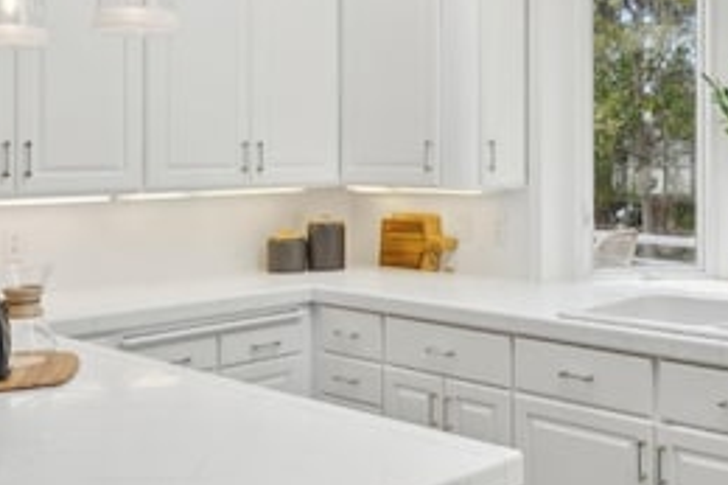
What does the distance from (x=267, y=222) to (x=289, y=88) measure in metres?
0.64

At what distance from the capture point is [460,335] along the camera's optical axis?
11.0ft

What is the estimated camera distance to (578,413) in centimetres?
302

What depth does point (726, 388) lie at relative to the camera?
2637 millimetres

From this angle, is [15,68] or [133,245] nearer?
[15,68]

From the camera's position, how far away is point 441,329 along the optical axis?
135 inches

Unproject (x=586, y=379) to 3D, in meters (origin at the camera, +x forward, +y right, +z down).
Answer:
(2.99, 0.64, 0.39)

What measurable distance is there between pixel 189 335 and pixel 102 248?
61cm

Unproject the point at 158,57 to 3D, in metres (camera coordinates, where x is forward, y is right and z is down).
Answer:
(3.72, -0.68, -0.63)

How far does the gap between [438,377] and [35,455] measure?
1736mm

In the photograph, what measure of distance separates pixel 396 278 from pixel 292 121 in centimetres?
71

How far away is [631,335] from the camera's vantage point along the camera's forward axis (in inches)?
112

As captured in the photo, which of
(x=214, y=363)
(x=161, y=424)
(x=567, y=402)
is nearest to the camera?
(x=161, y=424)

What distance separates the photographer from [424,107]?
391 centimetres

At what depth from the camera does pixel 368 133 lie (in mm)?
4131

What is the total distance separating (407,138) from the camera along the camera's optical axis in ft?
13.1

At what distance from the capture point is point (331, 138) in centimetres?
422

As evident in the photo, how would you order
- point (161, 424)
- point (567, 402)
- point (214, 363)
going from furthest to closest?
1. point (214, 363)
2. point (567, 402)
3. point (161, 424)

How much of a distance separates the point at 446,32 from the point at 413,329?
1094 millimetres

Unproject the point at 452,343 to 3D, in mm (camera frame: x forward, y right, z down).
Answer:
(3394, 287, 321)

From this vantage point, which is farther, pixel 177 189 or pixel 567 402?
pixel 177 189

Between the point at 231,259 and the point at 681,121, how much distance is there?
1861 mm

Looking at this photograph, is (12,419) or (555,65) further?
(555,65)
